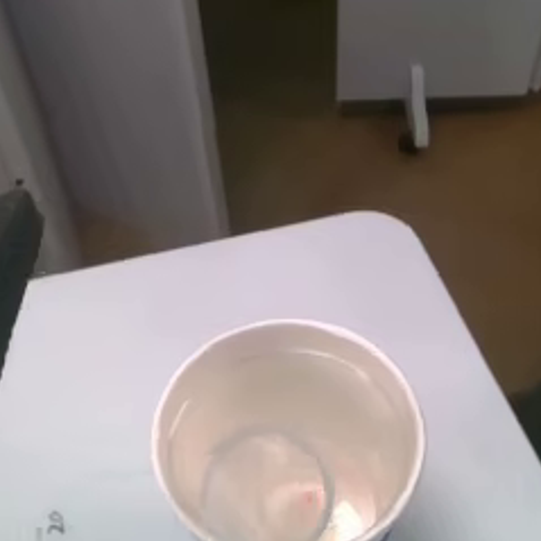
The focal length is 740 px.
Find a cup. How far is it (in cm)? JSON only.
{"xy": [290, 419], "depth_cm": 20.9}
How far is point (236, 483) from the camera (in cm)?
19.6
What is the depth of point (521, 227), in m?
1.348
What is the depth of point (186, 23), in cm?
97.8
